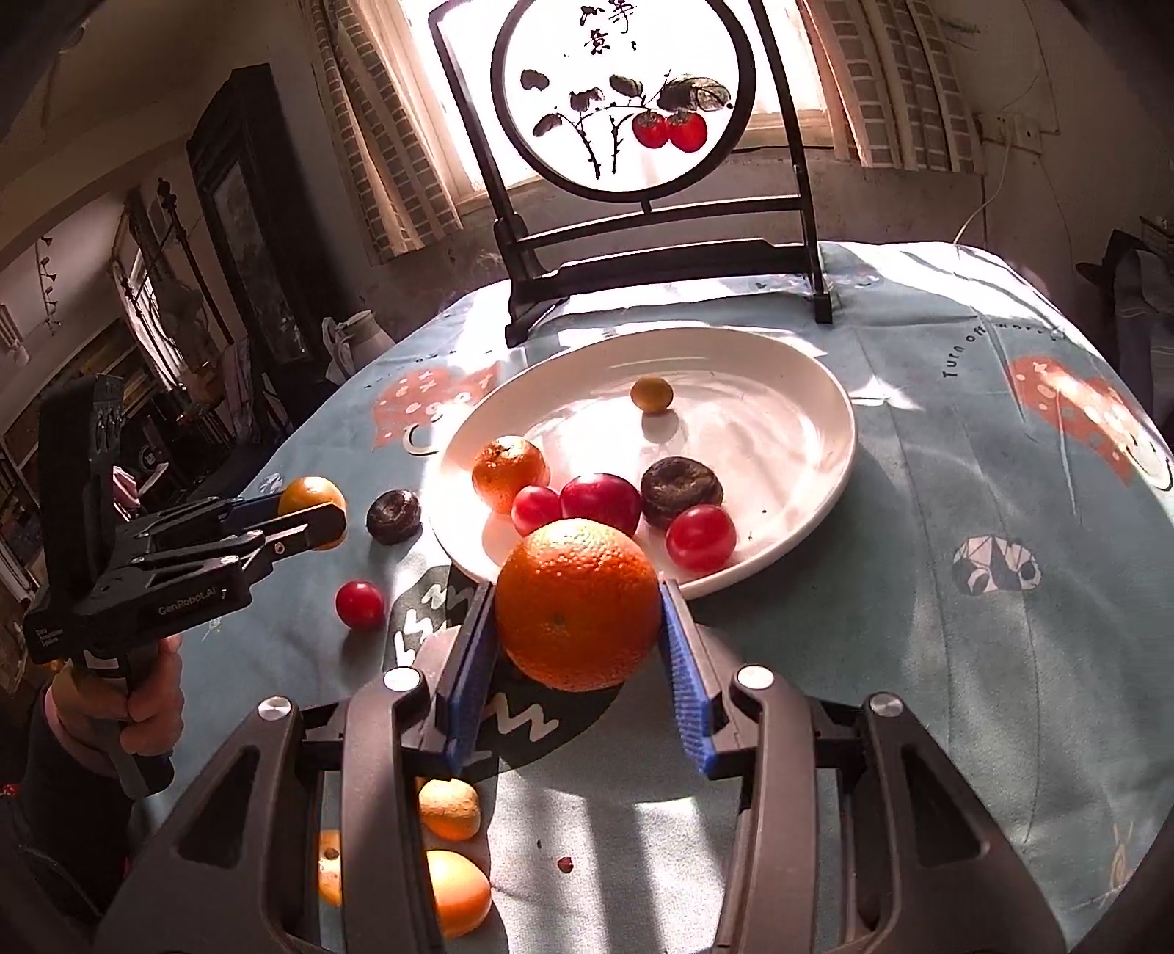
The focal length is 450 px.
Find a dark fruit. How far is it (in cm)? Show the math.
Pixel: (674, 485)
Endpoints: (642, 504), (712, 471)
Size in pixels = sqrt((712 - 642)^2 + (504 - 471)^2) = 77 px
Actual size: about 3.9 cm
Distance = focal length * actual size / size in pixels = 450 * 3.9 / 77 = 22.8 cm
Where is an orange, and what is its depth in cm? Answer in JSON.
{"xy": [577, 601], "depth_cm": 10.3}
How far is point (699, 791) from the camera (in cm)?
13.2
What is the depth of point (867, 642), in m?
0.151
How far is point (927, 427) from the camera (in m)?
0.214
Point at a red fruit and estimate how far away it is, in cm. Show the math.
Pixel: (703, 538)
Endpoints: (670, 556), (733, 524)
Size in pixels = sqrt((733 - 670)^2 + (556 - 524)^2) = 71 px
Actual size: about 3.1 cm
Distance = focal length * actual size / size in pixels = 450 * 3.1 / 71 = 19.6 cm
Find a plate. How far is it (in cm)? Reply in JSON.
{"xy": [760, 412], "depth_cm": 27.7}
